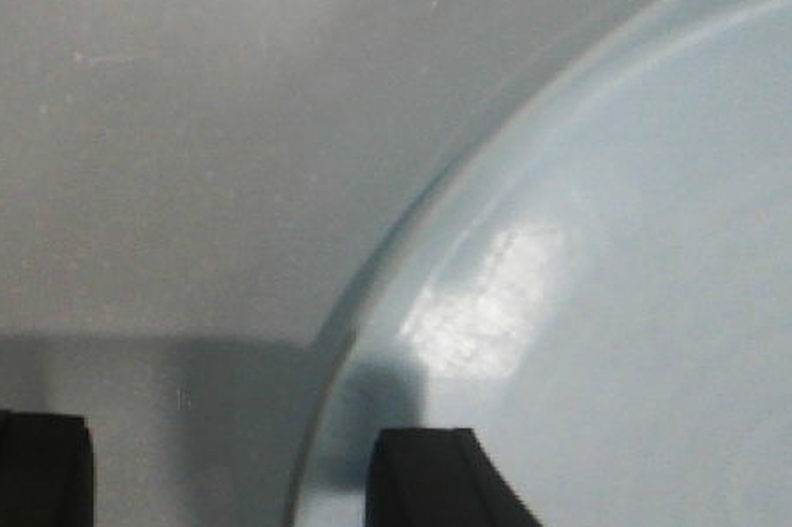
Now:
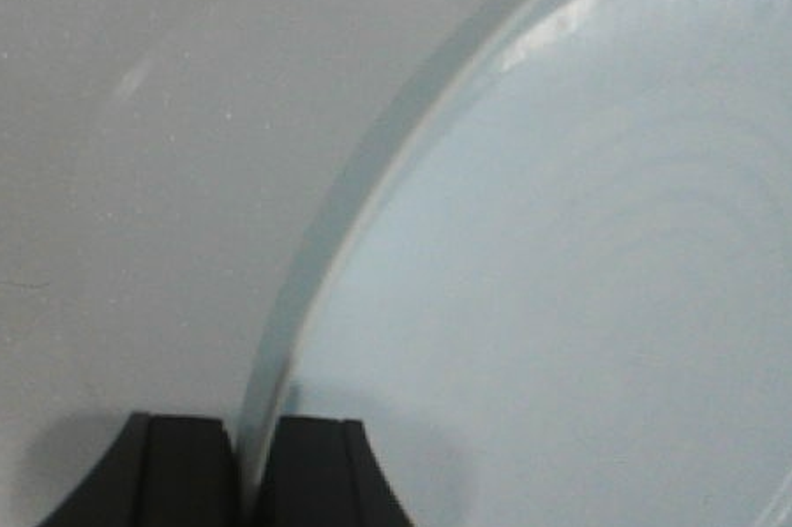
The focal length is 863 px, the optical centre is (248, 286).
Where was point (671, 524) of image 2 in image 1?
out of view
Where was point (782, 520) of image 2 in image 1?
out of view
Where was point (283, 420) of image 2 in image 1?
on the gripper
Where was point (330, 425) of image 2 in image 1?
on the gripper
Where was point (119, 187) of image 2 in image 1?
out of view
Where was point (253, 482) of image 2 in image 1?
on the gripper
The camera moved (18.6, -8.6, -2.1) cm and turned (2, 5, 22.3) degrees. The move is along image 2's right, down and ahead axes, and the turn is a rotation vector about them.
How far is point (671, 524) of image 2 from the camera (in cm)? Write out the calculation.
Match in image 1: out of view, so can't triangulate
Depth ≈ 18.1 cm
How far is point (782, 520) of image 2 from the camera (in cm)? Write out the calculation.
Match in image 1: out of view, so can't triangulate
Depth ≈ 19.1 cm
